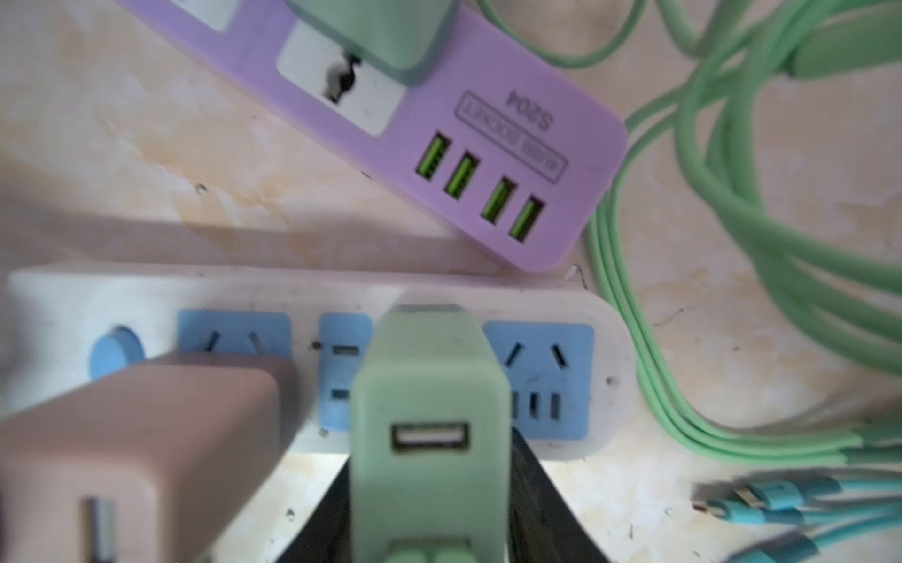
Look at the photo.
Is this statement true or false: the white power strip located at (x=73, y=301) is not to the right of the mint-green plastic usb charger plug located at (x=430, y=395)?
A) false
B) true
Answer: B
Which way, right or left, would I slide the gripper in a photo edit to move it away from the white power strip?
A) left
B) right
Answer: B
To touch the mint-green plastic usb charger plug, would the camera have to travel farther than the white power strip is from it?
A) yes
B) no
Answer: B
